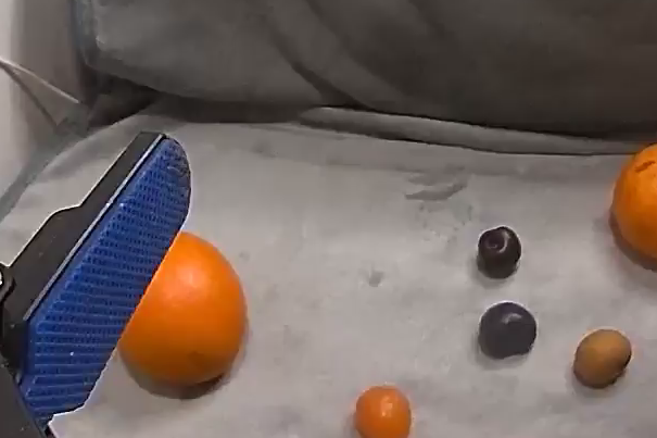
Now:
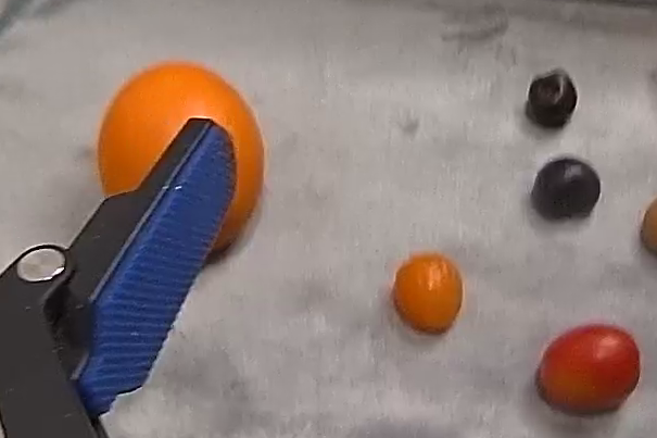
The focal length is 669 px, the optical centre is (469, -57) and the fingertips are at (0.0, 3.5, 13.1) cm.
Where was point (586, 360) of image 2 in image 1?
out of view
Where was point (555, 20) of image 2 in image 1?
[510, 176]
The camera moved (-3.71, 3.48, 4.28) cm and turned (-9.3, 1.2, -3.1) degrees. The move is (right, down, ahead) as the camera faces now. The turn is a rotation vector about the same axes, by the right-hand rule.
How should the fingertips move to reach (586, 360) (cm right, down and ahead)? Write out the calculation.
In image 1: out of view, so can't triangulate
Depth ≈ 18.1 cm
Right of the camera ≈ 3.7 cm
Down from the camera ≈ 13.3 cm
Offset = (right, down, depth) − fingertips = (3.7, 13.3, 18.1) − (0.0, 3.5, 13.1) = (3.7, 9.8, 5.0) cm
Would the fingertips close on that exact spot? no
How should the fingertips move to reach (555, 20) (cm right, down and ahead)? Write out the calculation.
In image 1: (510, 176)
Lens distortion: small
With the camera's turn undone = (510, 176) rotated by (9.3, -1.2, 3.1) degrees = (485, 61)
Parallax in x = 485 − 555 = -70 px
Pixels from centre = 485 − 469 = 16 px
Depth = (focal length × move right − pixels from centre × move ahead) / parallax = (669 × (-3.71) − 16 × 4.28) / (-70) = (-2481.99 − 68.48) / (-70) = -2550.47 / (-70) = 36.4 cm
Right of the camera = (x − centre x) × depth / focal length = (555 − 469) × 36.4 / 669 = 4.7 cm
Down from the camera = (y − centre y) × depth / focal length = (20 − (-57)) × 36.4 / 669 = 4.2 cm
Offset = (right, down, depth) − fingertips = (4.7, 4.2, 36.4) − (0.0, 3.5, 13.1) = (4.7, 0.7, 23.3) cm
Would the fingertips close on that exact spot? no
